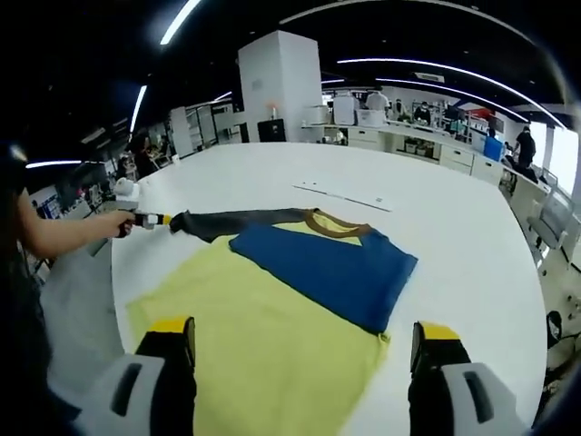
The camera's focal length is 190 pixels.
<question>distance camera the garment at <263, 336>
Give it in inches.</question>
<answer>Close to 8.2 in.</answer>
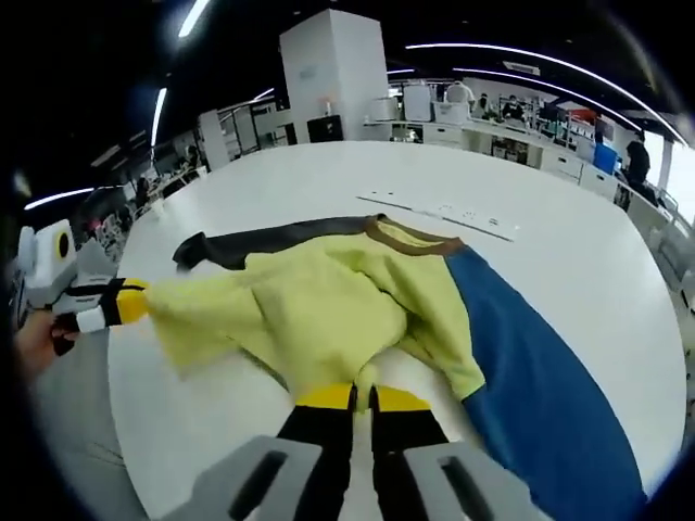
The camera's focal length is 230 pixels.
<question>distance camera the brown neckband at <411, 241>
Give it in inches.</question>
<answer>Close to 11.4 in.</answer>
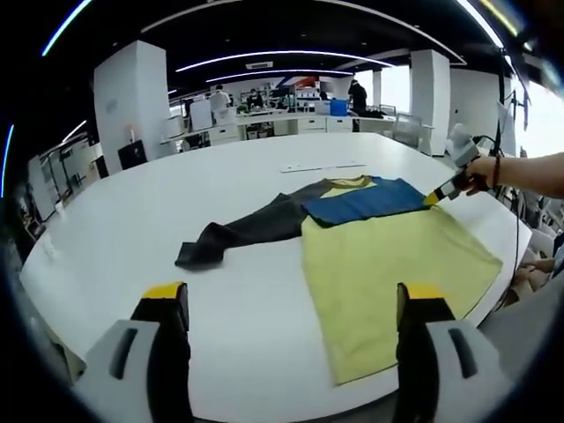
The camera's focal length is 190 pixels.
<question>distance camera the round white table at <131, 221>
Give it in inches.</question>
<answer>Close to 15.1 in.</answer>
